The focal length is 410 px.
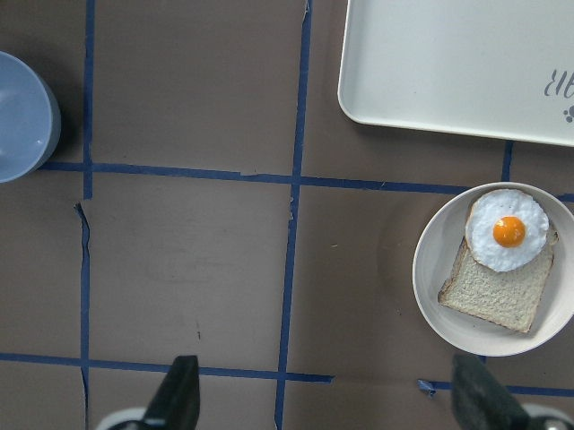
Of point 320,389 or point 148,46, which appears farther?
point 320,389

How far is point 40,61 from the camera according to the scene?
1.526ft

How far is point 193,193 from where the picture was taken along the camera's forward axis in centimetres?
48.0

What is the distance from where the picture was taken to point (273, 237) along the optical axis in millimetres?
485

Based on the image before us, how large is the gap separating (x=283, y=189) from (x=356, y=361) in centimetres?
22.5

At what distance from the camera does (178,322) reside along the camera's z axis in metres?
0.497

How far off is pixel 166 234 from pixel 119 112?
148 mm

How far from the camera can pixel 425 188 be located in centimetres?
47.7

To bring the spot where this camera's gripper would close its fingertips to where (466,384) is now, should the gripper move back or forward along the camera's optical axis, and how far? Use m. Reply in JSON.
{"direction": "back", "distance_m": 0.028}

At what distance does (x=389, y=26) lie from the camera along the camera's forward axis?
0.457m

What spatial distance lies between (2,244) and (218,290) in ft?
0.856

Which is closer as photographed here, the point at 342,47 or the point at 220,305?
the point at 342,47

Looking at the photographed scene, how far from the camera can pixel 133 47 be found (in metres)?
0.463

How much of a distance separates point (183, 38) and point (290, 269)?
0.943 ft

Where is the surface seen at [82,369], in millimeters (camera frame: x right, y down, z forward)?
(-255, 190, 504)

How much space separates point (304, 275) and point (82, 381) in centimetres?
30.1

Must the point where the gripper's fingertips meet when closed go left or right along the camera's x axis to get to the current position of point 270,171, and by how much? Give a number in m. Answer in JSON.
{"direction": "left", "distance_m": 0.035}

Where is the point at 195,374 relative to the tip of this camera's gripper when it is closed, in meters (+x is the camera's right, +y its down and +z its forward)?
(-0.044, -0.004, -0.020)

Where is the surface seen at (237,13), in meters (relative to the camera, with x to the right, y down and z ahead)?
(-0.059, -0.222, 0.458)

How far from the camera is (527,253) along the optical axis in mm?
458

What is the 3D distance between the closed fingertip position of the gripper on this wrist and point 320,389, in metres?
0.378

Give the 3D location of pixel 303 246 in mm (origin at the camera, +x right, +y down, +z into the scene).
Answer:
(15, 38, 486)

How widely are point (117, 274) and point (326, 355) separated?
0.873 ft

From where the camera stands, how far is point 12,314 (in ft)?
1.631

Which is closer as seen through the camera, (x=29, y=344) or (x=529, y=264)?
(x=529, y=264)
